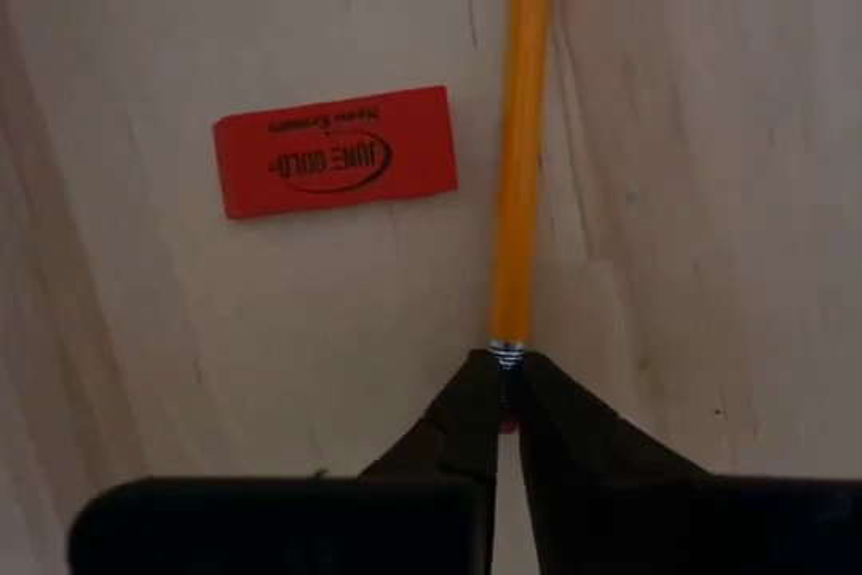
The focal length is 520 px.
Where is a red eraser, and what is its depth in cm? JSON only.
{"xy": [336, 150], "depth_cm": 8.9}
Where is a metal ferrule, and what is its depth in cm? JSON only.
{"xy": [505, 352], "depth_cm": 9.5}
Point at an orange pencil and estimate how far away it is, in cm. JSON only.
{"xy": [517, 176], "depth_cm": 8.9}
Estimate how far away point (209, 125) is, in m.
0.091
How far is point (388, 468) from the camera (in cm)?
6.0
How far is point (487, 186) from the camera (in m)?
0.091
